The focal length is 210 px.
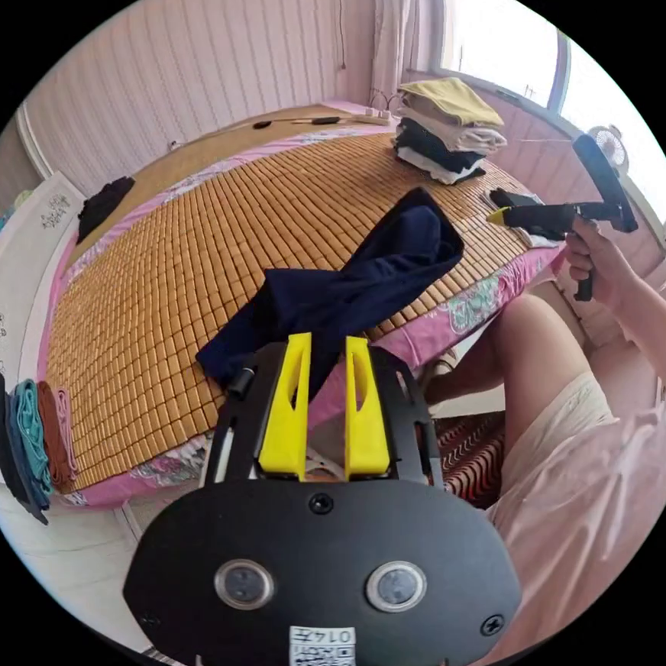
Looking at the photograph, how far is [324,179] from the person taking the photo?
0.653 meters

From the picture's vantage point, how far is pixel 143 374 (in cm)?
37.8

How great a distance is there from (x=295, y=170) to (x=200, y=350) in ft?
2.431

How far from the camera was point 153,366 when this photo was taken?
0.385 metres

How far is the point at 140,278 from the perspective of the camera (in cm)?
49.7

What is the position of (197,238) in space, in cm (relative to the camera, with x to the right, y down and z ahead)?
(-42.1, -29.3, 55.3)

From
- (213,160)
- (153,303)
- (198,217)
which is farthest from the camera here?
(213,160)

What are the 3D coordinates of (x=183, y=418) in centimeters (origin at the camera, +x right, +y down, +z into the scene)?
(-29.3, 16.7, 34.2)

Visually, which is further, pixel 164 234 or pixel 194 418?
pixel 164 234

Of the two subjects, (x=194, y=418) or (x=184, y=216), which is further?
(x=184, y=216)

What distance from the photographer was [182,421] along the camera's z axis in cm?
33.9

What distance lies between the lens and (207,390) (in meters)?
0.367

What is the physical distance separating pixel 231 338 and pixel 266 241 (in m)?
0.285

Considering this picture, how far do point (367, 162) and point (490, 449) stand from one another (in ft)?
3.346

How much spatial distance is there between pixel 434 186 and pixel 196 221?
2.798 feet

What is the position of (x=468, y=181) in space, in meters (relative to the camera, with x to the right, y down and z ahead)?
(0.577, -0.642, 0.668)

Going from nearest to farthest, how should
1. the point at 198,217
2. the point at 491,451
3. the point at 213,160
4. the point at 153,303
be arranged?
the point at 491,451 < the point at 153,303 < the point at 198,217 < the point at 213,160

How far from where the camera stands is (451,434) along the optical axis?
48.4 cm

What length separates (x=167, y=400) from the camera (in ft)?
1.171

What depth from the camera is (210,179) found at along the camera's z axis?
725 millimetres

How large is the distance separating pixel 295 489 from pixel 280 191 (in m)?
0.802

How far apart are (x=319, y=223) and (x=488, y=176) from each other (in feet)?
3.059
